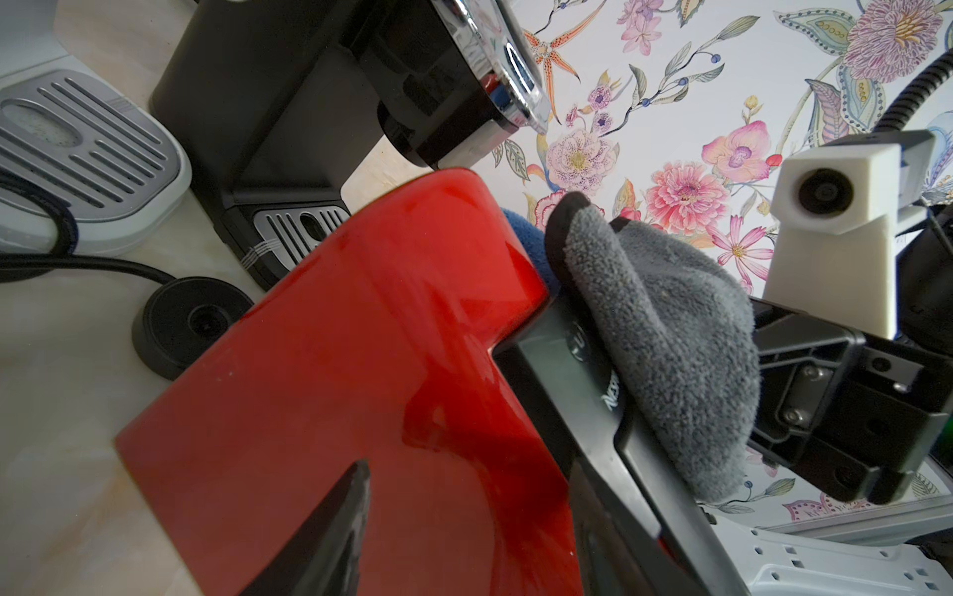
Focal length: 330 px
Tell me the end-effector-frame translation to the white machine located at <81, 141>. Answer: 217 millimetres to the left, 74 millimetres up and 137 millimetres forward to get there.
If the hand keeps moving straight where it points, how far until the fingertips are level with the grey cloth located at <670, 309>? Answer: Close to 42 millimetres.
gripper cam: up or down to line up with the grey cloth? Answer: Up from the camera's view.
Does the grey cloth appear on the left or right relative to the tool tip? Answer: Right, no doubt.
